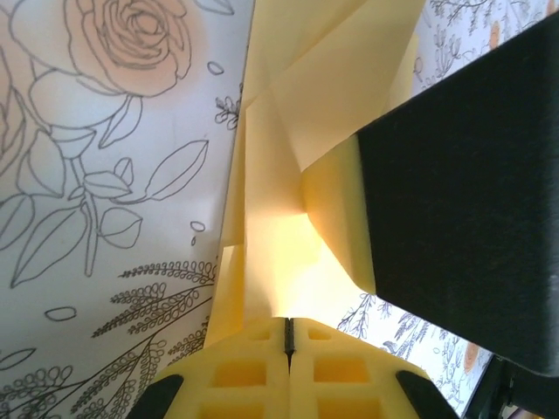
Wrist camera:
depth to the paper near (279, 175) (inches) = 4.2
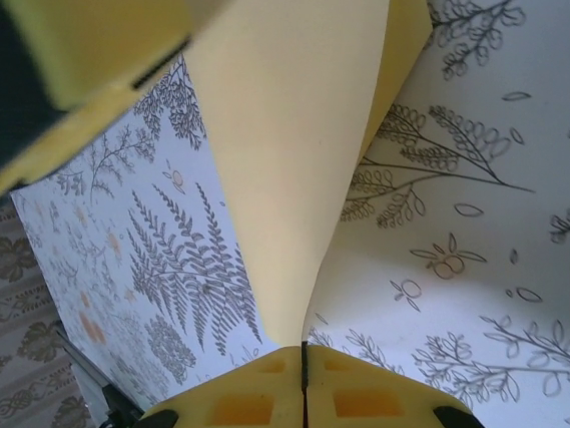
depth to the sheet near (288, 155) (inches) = 4.9
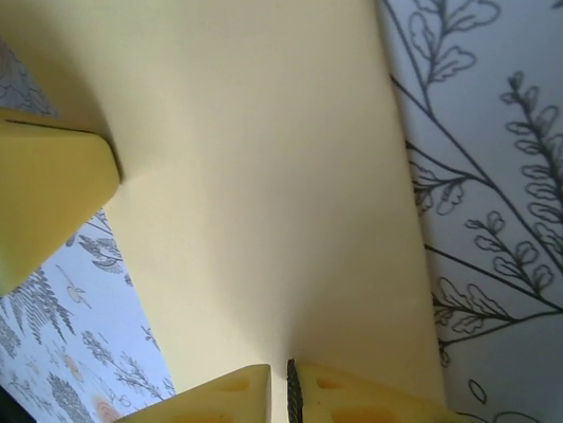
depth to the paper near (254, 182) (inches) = 3.1
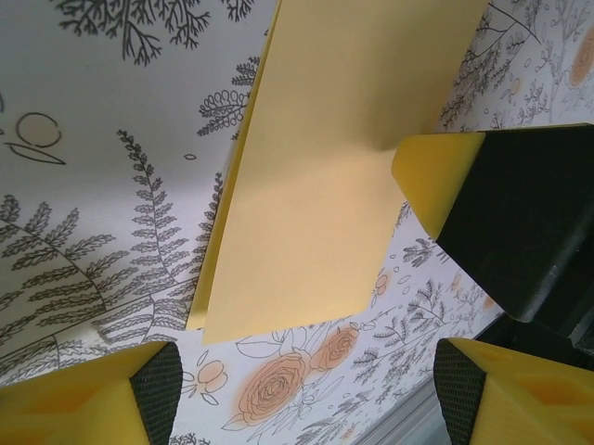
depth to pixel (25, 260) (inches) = 3.2
